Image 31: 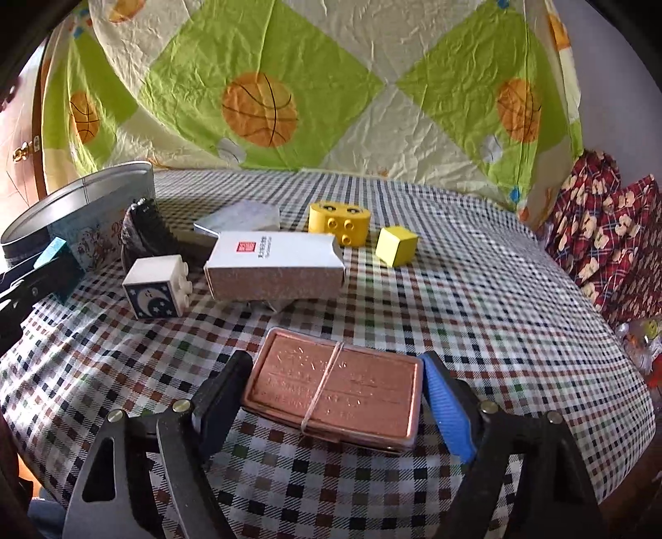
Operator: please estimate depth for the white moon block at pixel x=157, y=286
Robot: 131 mm
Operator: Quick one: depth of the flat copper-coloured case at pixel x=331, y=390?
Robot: 97 mm
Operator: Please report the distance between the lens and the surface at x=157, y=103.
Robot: 338 mm
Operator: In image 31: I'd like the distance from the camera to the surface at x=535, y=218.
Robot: 495 mm
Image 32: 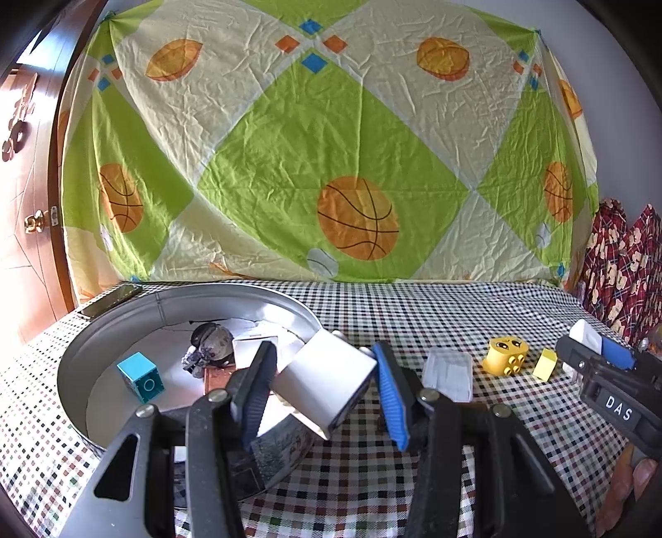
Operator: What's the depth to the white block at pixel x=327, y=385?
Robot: 97 mm
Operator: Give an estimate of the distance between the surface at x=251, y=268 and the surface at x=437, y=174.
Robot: 416 mm
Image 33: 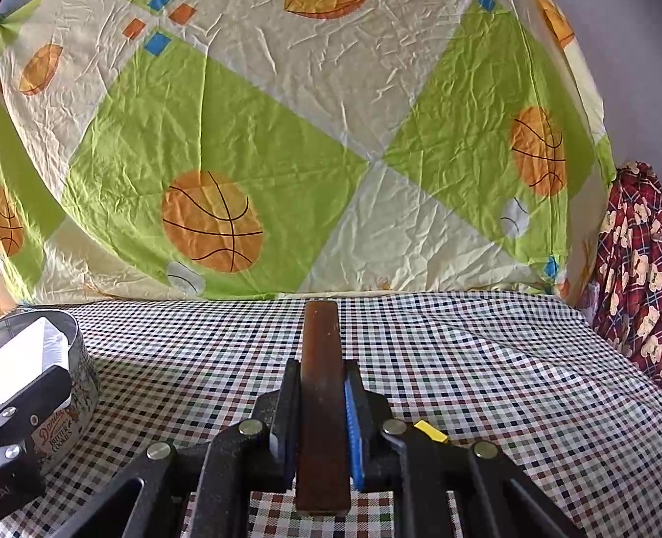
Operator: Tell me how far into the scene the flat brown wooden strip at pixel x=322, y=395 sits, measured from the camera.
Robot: 97 mm
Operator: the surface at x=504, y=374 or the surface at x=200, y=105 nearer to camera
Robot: The surface at x=504, y=374
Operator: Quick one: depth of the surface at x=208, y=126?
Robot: 365 mm
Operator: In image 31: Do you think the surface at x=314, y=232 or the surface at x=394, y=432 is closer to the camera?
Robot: The surface at x=394, y=432
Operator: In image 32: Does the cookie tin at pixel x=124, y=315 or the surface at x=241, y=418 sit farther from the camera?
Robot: The cookie tin at pixel x=124, y=315
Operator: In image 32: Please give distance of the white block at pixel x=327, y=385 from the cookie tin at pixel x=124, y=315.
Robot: 298 mm
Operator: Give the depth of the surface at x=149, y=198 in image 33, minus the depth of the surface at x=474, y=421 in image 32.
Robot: 322 mm
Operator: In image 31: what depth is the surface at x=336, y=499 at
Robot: 80 mm
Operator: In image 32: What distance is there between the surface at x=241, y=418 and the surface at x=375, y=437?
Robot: 155 mm
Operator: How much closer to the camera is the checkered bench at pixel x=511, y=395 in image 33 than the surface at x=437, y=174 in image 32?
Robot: 182 mm
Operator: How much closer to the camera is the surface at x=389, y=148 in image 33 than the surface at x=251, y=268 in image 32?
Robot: 101 mm
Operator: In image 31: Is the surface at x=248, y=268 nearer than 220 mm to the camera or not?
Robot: Yes
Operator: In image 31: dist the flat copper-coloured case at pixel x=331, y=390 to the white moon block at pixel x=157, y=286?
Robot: 121 mm
